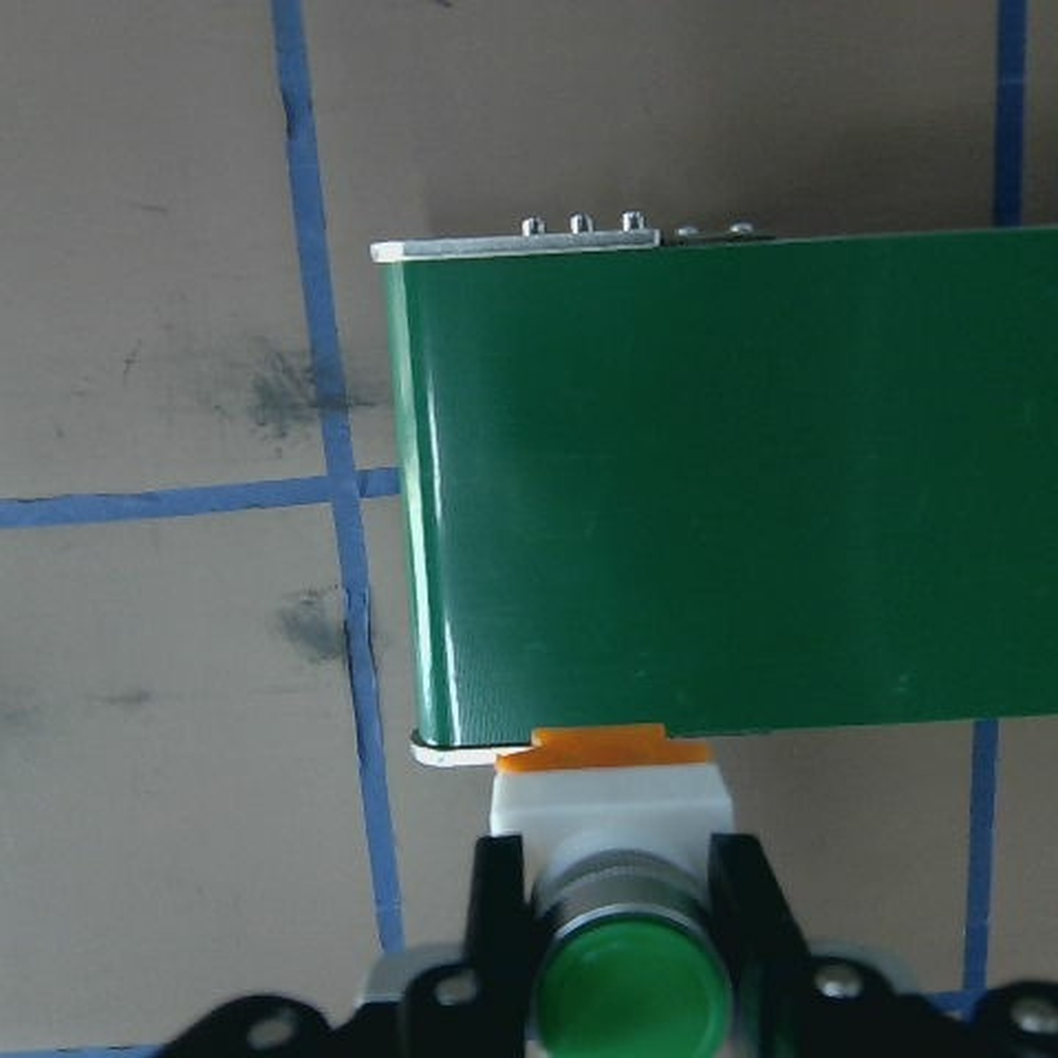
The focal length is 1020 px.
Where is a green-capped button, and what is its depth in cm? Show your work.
Position in the image: (629, 986)
Opposite edges: (538, 988), (728, 988)
Apparent span = 728 − 538 = 190 px
True span ≈ 2.5 cm
Depth = focal length × true span / apparent span = 1020 × 2.5 / 190 = 13.4 cm
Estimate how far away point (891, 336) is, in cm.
29.6
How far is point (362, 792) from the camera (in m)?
0.40
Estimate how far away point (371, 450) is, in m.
0.37
